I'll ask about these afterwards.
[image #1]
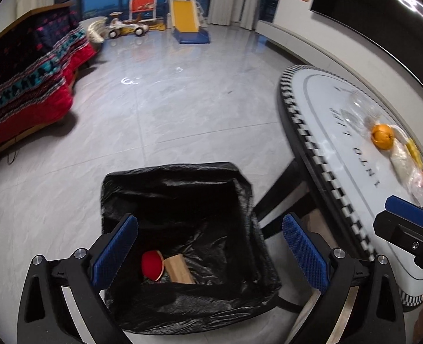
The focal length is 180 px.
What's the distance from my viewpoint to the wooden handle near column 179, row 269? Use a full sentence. From where the picture was taken, the wooden handle near column 179, row 269 is about 41.6 cm away.
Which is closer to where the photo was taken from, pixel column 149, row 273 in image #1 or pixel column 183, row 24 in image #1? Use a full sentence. Depth-wise, of pixel column 149, row 273 in image #1 and pixel column 183, row 24 in image #1, the nearer is pixel column 149, row 273 in image #1.
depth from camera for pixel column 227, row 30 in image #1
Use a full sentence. From the lens, pixel column 227, row 30 in image #1 is about 232.9 cm away.
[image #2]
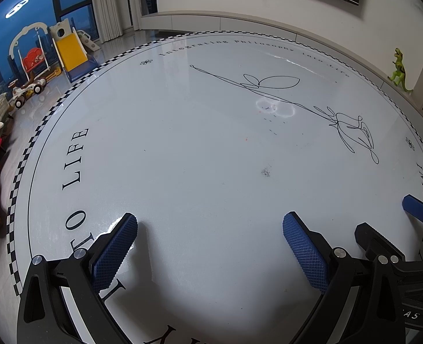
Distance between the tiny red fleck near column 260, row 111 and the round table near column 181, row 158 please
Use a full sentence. The distance separating the tiny red fleck near column 260, row 111 and the round table near column 181, row 158 is roughly 10.0 cm.
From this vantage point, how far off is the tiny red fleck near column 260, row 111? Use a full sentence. From the viewpoint of this photo, the tiny red fleck near column 260, row 111 is 18.0 cm away.
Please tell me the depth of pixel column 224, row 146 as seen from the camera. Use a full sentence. Along the camera's viewing axis, pixel column 224, row 146 is 15.3 cm out.
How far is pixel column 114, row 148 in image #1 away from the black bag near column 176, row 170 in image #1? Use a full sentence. distance from pixel column 114, row 148 in image #1 to the black bag near column 176, row 170 in image #1 is roughly 44.4 cm
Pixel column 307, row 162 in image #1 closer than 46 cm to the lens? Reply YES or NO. YES
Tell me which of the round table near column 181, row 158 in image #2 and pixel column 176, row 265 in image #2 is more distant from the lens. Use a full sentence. From the camera's viewpoint, the farther of the round table near column 181, row 158 in image #2 and pixel column 176, row 265 in image #2 is the round table near column 181, row 158 in image #2.
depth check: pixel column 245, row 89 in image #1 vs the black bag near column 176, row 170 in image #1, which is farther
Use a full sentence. Measured from the camera, the farther of pixel column 245, row 89 in image #1 and the black bag near column 176, row 170 in image #1 is pixel column 245, row 89 in image #1.
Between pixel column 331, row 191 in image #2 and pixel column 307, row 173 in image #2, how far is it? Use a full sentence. Measured in 3D, the distance from pixel column 307, row 173 in image #2 to pixel column 331, row 191 in image #2 is 2.9 cm.
